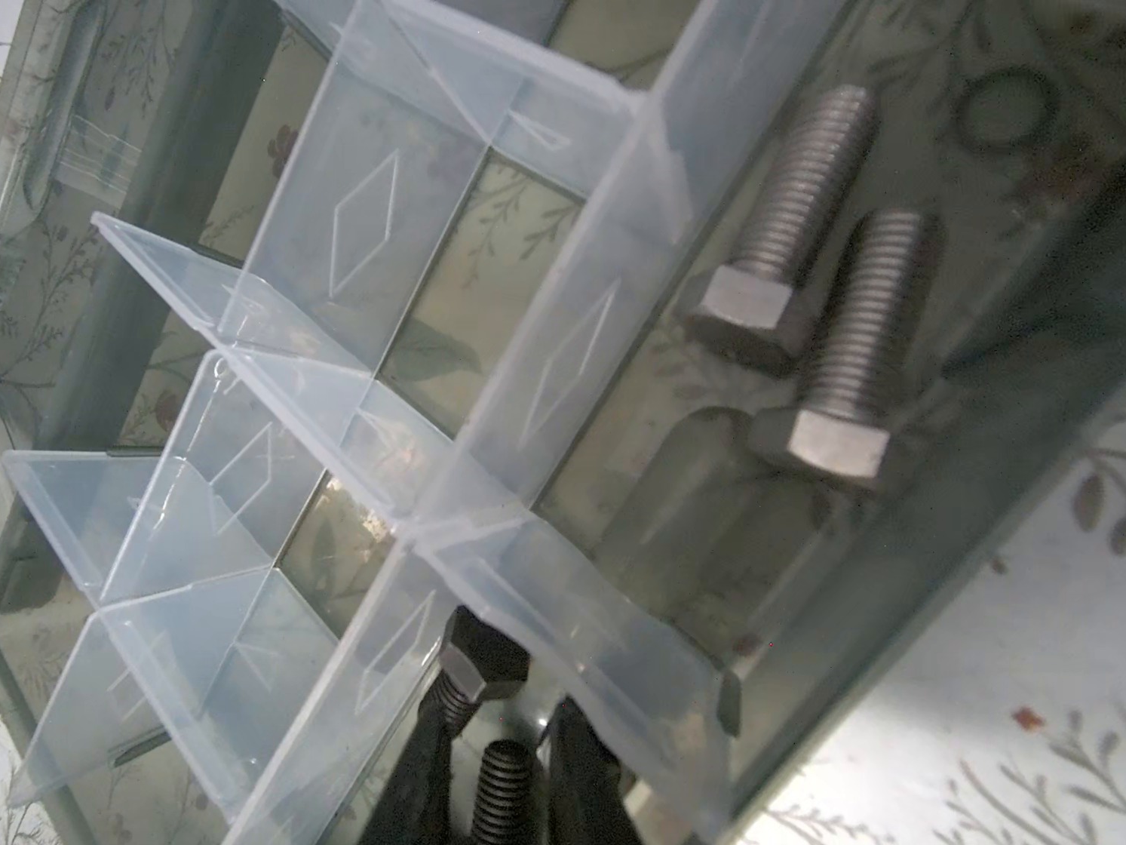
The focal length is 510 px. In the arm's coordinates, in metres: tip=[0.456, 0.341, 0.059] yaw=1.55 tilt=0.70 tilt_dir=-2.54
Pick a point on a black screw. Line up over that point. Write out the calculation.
Black screw: at (503, 791)
Where the gripper would land: (494, 731)
Offset right in the image: about -0.013 m
Offset up in the image: about -0.028 m
Image right, in the arm's axes = (cos(yaw), sin(yaw)) = (cos(1.55), sin(1.55)) = (0.021, 1.000)
Image up, in the arm's axes = (-sin(yaw), cos(yaw)) = (-1.000, 0.021)
Move = offset right * image right + offset up * image up = -0.013 * (0.021, 1.000) + (-0.028) * (-1.000, 0.021) = (0.028, -0.014) m
New position = tip + move = (0.456, 0.341) + (0.028, -0.014) = (0.484, 0.327) m
Distance to move = sqrt(0.028^2 + (-0.014)^2) = 0.031 m
Lined up before moving (within 0.02 m)? 0.031 >= 0.02, so no
